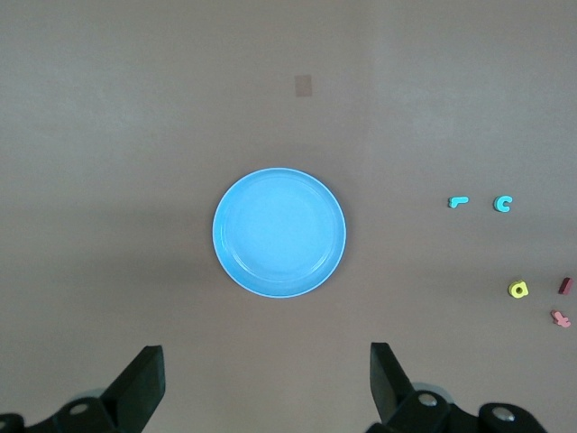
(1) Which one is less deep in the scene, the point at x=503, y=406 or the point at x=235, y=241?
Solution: The point at x=503, y=406
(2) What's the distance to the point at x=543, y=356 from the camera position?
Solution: 579 mm
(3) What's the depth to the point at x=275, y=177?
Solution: 520 mm
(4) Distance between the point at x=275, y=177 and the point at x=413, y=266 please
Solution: 258 mm
